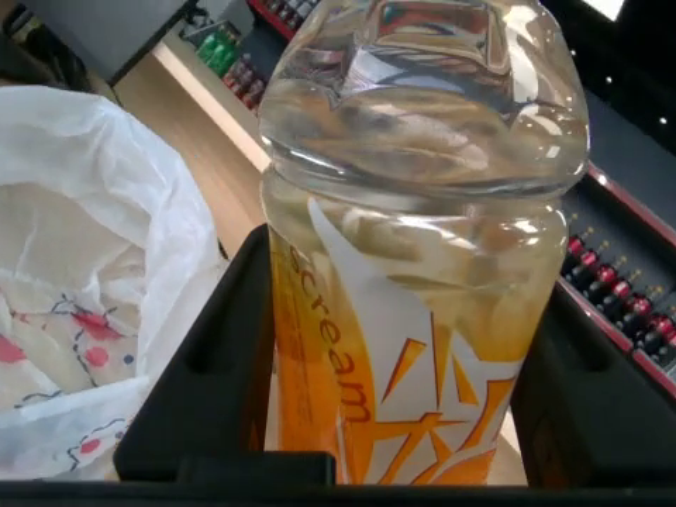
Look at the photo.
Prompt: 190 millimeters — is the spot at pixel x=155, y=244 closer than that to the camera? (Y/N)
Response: N

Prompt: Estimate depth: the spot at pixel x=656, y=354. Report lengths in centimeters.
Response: Maybe 153.4 centimeters.

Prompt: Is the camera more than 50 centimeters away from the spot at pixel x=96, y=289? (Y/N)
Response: N

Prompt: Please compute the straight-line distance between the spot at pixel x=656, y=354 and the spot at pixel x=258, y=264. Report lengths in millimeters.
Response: Straight line: 1840 millimeters.

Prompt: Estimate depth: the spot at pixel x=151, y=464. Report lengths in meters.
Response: Maybe 0.063 meters.

